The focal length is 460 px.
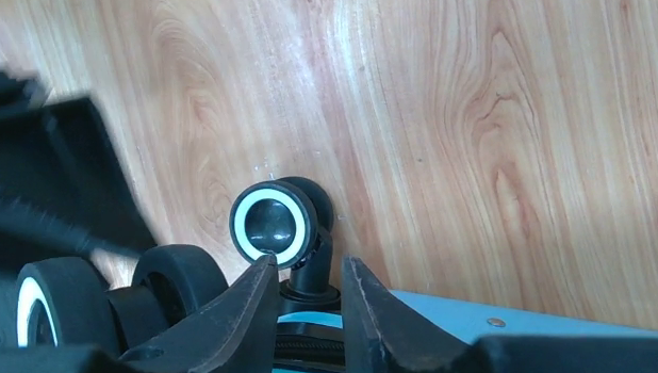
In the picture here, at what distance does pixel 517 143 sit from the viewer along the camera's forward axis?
288 mm

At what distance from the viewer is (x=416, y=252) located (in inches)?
12.05

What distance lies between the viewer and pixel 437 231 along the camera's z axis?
0.30 metres

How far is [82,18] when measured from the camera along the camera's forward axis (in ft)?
1.09

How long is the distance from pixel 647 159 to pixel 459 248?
0.393 feet

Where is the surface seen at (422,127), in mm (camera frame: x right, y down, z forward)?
(59, -37, 297)

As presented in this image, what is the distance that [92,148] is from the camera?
19.3 cm

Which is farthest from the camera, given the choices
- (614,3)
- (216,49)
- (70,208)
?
(216,49)

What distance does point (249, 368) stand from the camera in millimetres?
90

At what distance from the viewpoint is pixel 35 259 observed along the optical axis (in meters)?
0.21

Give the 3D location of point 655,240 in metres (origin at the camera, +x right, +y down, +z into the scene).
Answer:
(0.197, 0.033, 0.280)

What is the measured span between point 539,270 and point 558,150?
7.6 centimetres

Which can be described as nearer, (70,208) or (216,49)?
(70,208)

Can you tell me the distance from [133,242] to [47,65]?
22.4 cm

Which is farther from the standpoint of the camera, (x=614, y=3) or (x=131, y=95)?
(x=131, y=95)

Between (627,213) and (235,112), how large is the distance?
0.844 feet

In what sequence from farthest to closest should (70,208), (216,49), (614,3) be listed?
(216,49) > (614,3) > (70,208)

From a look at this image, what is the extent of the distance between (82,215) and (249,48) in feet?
0.57

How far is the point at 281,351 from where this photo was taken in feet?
0.64

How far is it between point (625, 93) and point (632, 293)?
122 millimetres

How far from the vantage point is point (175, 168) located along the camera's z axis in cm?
33.0

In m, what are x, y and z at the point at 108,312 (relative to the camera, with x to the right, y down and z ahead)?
(-0.066, 0.038, 0.132)
